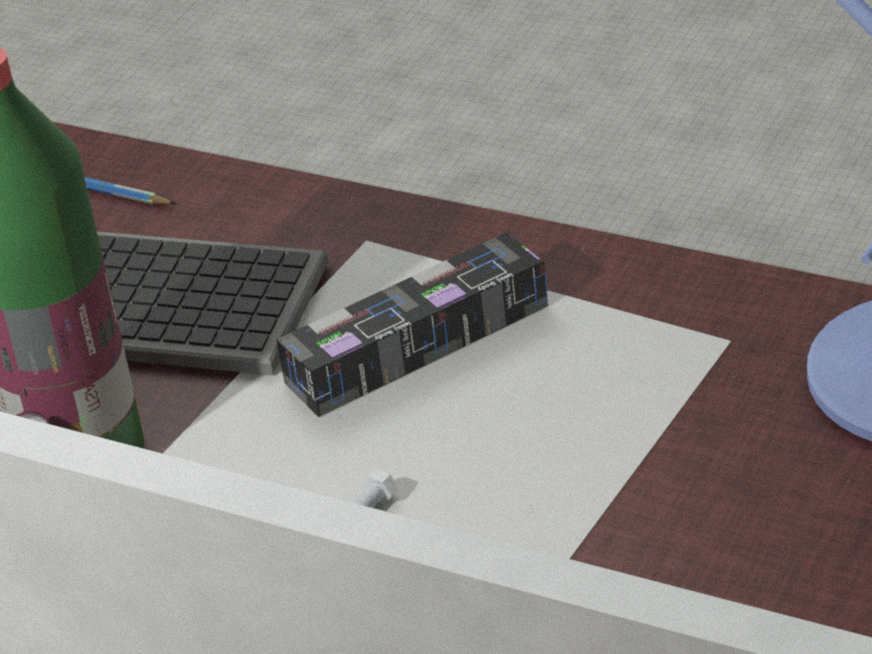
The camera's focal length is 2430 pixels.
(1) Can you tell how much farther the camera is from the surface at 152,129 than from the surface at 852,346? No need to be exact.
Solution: Around 2.1 m.
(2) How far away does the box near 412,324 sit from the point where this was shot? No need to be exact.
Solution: Around 1.6 m.
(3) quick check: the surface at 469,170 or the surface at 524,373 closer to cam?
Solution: The surface at 524,373.
